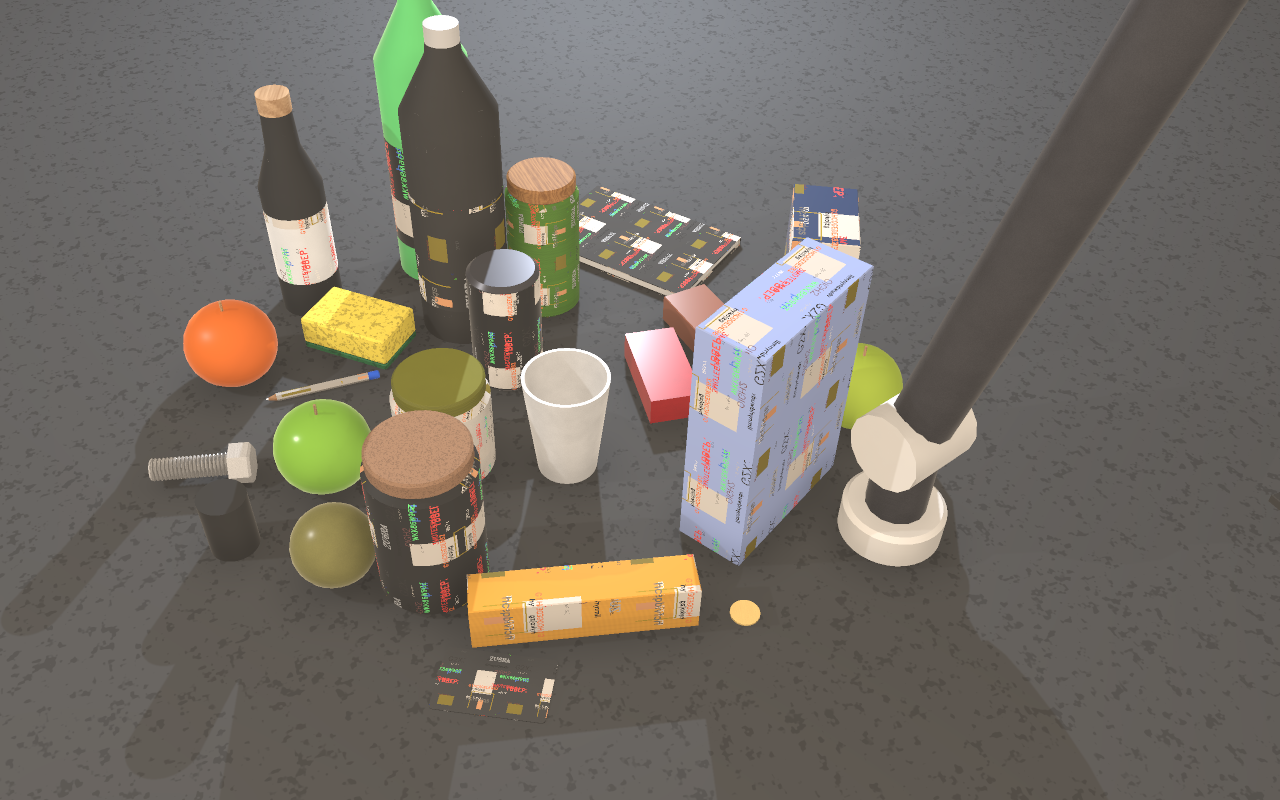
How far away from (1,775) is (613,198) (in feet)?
2.728

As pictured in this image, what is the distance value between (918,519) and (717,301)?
32.9 cm

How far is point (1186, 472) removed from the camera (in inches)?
40.12

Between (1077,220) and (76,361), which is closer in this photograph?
(1077,220)

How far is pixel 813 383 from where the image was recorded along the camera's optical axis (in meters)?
0.872

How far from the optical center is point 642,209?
1294mm

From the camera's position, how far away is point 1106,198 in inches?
25.86

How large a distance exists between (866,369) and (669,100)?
65.1 centimetres

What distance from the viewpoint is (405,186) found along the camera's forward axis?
3.682 ft

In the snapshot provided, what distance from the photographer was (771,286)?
84.0cm

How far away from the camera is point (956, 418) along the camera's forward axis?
826mm

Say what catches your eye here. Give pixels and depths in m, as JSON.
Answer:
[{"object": "jar", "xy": [546, 227], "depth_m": 1.078}, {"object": "book", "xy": [648, 243], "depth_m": 1.244}]

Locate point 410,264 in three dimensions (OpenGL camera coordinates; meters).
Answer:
(-0.241, 0.142, -1.191)

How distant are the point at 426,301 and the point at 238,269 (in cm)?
24.1

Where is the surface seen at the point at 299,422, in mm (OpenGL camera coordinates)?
(-279, -18, -928)

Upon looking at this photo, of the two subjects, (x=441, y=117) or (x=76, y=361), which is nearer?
(x=441, y=117)

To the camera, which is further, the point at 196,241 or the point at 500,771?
the point at 196,241

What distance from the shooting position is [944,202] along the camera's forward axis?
1342 mm
